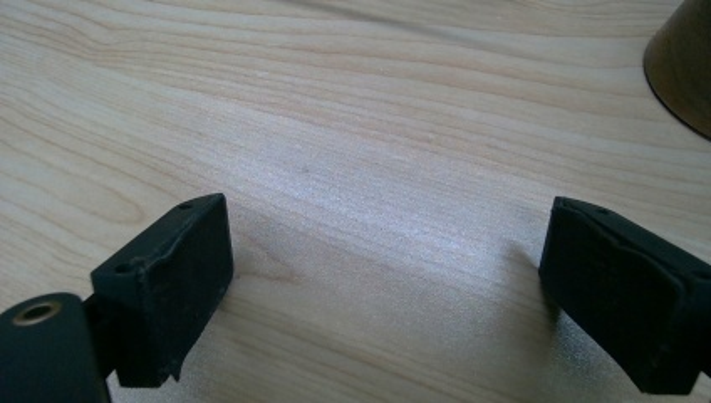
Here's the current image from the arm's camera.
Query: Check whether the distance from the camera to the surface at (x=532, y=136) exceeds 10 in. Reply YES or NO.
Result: NO
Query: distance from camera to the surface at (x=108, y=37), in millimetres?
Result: Looks like 141 mm.
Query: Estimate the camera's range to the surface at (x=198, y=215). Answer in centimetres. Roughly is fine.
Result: The surface at (x=198, y=215) sits about 7 cm away.
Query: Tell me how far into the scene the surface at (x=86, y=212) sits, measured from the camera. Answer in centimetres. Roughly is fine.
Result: Somewhere near 11 cm.
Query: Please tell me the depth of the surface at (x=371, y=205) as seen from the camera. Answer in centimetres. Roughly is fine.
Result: Its depth is about 11 cm.
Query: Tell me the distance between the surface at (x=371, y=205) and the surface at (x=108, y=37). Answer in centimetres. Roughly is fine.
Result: Around 12 cm, point to point.
